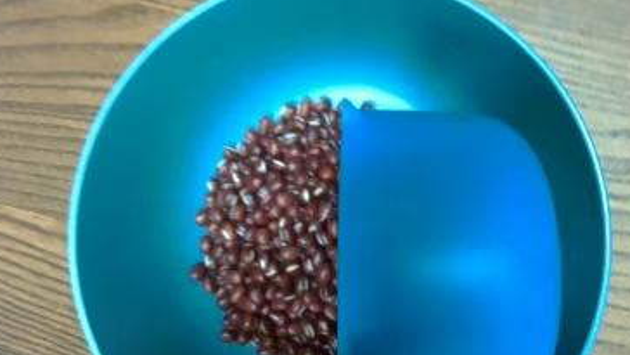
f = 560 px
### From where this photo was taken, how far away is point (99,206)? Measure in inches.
7.6 inches

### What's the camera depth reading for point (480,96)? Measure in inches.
7.8 inches

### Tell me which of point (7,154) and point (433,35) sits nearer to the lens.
Point (433,35)

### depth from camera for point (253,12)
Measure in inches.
7.5 inches

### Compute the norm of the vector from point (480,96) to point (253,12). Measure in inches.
3.3 inches

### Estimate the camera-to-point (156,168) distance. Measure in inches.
8.4 inches

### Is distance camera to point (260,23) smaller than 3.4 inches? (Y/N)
N

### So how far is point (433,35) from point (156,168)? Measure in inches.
4.4 inches

